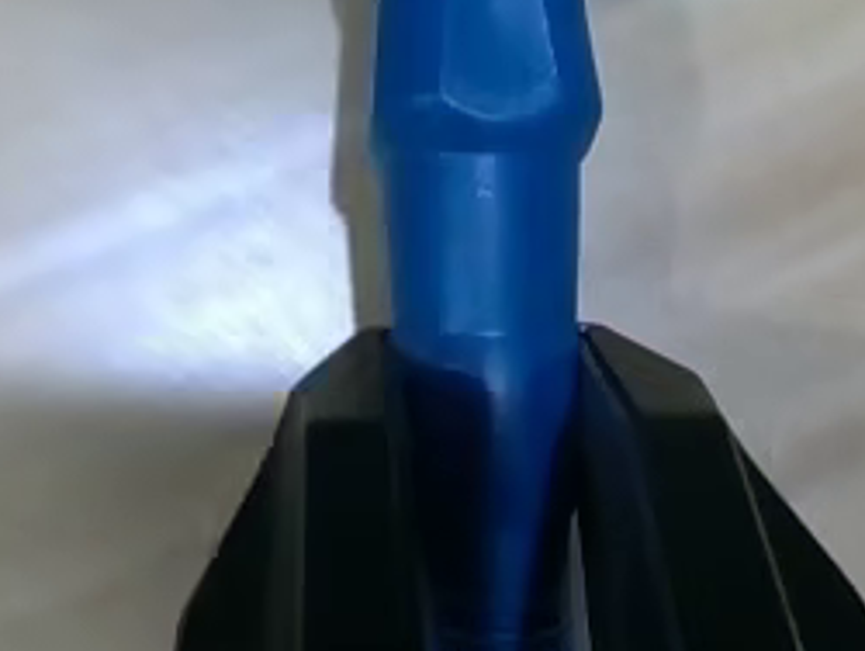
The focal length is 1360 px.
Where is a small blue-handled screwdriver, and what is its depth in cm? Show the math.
Position in the image: (489, 164)
Endpoints: (388, 295), (574, 292)
Span in the image = √((574 − 388)² + (295 − 292)²) = 186 px
Physical span ≈ 1.6 cm
Distance from the camera = focal length × physical span ÷ span in the image = 1360 × 1.6 ÷ 186 = 11.7 cm
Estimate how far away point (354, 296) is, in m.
0.15
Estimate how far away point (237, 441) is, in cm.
14.8
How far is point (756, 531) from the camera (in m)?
0.09
